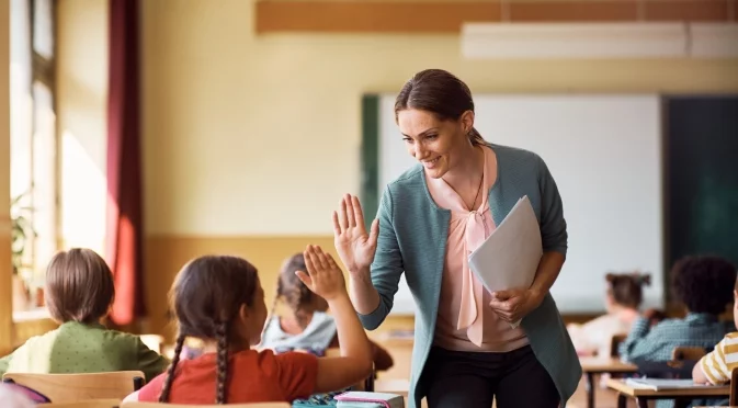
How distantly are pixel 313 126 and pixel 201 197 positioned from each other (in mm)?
982

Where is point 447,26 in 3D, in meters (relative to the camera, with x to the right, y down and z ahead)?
(0.58, -1.31, 7.40)

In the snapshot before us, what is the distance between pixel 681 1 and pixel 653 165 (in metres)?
1.27

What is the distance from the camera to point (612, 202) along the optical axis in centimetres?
745

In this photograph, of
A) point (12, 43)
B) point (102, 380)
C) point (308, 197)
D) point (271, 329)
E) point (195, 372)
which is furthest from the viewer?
point (308, 197)

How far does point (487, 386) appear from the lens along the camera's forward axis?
231 centimetres

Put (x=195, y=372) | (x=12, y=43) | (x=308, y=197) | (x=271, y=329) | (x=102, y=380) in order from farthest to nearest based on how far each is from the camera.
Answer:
(x=308, y=197) → (x=12, y=43) → (x=271, y=329) → (x=102, y=380) → (x=195, y=372)

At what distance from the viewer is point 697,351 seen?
3.70 m

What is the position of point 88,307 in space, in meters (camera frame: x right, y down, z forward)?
(-0.84, 0.31, 3.01)

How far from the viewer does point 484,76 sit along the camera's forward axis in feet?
24.6

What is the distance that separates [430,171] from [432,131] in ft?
0.33

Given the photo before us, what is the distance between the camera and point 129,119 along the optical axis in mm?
7039

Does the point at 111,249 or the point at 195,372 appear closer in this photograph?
the point at 195,372

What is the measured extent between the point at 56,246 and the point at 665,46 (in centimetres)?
440

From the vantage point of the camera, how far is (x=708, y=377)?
3184 mm

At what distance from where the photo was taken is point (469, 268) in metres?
2.30

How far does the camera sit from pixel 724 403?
344 cm

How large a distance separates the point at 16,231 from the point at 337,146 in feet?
8.75

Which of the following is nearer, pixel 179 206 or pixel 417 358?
pixel 417 358

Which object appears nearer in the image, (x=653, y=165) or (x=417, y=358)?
(x=417, y=358)

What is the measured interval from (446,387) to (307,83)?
5.33 m

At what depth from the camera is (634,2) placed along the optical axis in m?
7.55

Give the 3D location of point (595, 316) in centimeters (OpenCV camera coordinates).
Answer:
(168, 83, 741)
